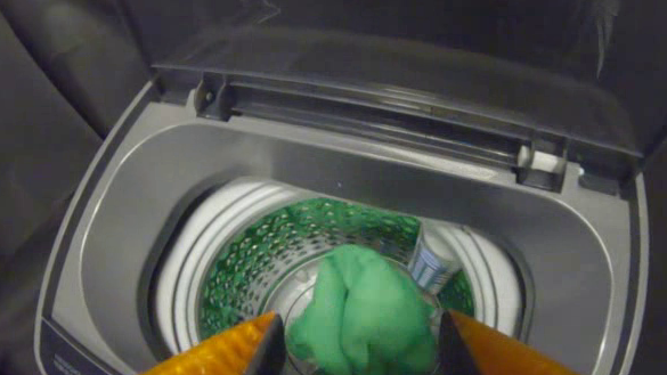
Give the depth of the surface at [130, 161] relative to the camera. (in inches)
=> ~8.8 inches
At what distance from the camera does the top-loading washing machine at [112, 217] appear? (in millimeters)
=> ~213 millimeters
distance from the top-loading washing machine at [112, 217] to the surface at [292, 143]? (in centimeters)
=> ~13.6 centimeters
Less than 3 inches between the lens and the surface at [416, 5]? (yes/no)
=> no
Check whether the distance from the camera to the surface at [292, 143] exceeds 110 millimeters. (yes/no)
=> yes
